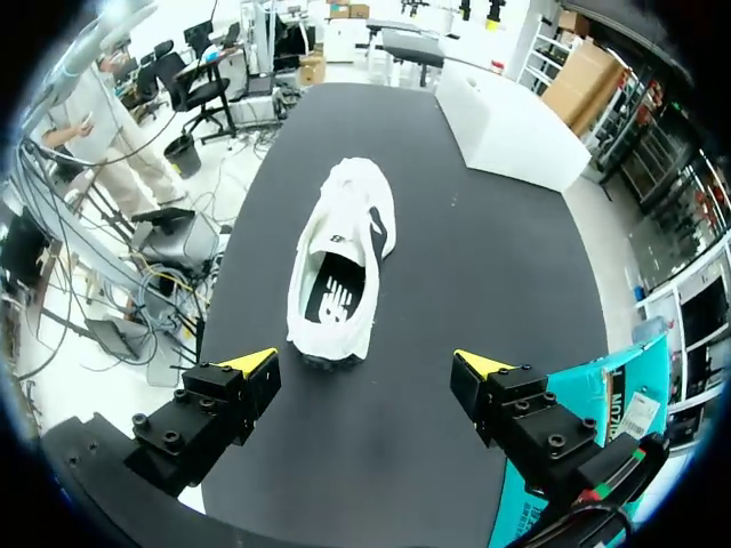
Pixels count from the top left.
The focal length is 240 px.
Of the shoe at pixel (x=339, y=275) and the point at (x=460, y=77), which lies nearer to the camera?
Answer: The shoe at pixel (x=339, y=275)
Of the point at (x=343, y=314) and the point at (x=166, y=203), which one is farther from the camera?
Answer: The point at (x=166, y=203)
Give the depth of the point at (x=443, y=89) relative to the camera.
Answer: 51.2 cm
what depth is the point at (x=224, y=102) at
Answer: 129.4 cm
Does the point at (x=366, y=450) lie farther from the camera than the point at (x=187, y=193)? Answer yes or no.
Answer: No
